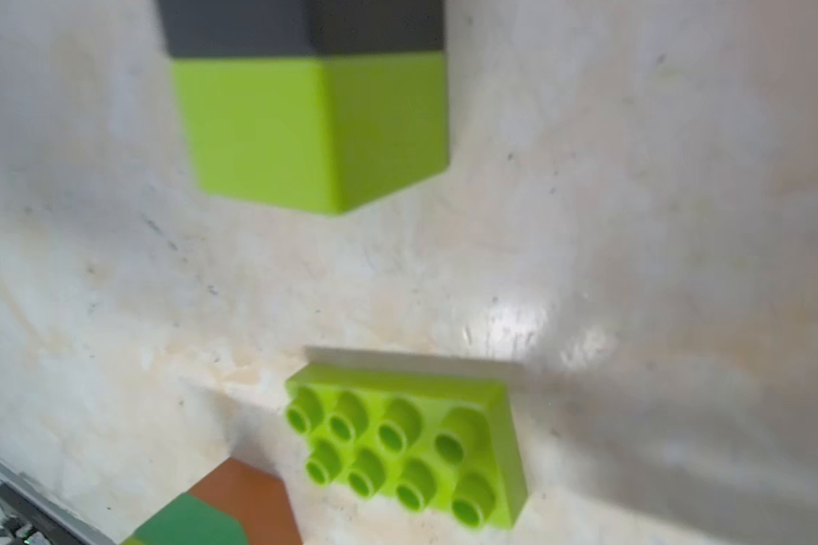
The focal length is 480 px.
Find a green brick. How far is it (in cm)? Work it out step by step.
Position in the image: (411, 438)
Edges: (401, 503), (412, 374)
Size in pixels = √((412 − 401)² + (503 − 374)²) = 129 px
Physical size ≈ 3.0 cm
Depth = focal length × physical size / size in pixels = 480 × 3.0 / 129 = 11.2 cm
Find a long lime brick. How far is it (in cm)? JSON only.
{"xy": [306, 131], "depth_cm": 6.5}
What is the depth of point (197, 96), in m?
0.073
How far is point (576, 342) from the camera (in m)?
0.091
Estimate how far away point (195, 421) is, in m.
0.195
